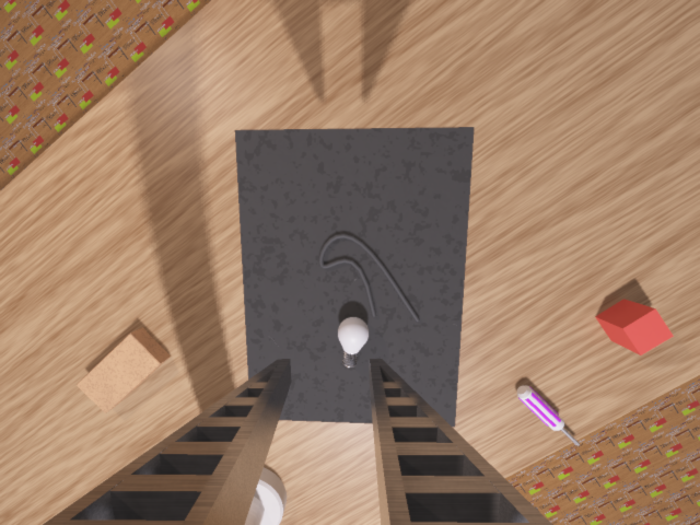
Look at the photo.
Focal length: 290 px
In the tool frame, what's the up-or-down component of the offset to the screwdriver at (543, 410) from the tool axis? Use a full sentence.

The vertical component of the screwdriver at (543, 410)'s offset from the gripper axis, in the wrist image, is 0.160 metres down.

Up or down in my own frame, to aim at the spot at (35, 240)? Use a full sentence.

To point right at the spot at (35, 240), the image-frame shift for the gripper is up.

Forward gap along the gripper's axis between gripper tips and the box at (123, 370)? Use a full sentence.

The forward offset of the box at (123, 370) from the gripper's fingertips along the approach axis is 0.210 metres.

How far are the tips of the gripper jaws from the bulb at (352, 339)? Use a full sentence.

The distance from the fingertips to the bulb at (352, 339) is 0.199 metres.

